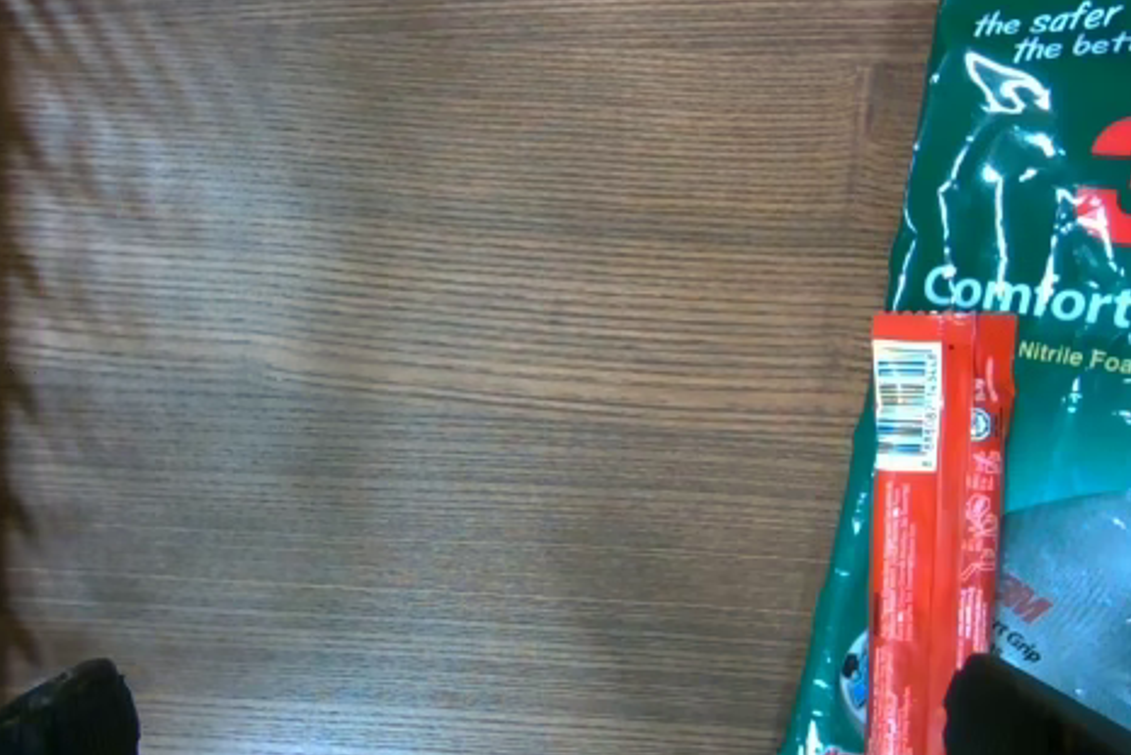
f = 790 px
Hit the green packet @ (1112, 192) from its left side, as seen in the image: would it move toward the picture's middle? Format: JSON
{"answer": "no"}
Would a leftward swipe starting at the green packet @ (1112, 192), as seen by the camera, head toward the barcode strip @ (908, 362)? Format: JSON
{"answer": "yes"}
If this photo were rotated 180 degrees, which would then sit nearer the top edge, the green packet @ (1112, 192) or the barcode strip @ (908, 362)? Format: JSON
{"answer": "the barcode strip"}
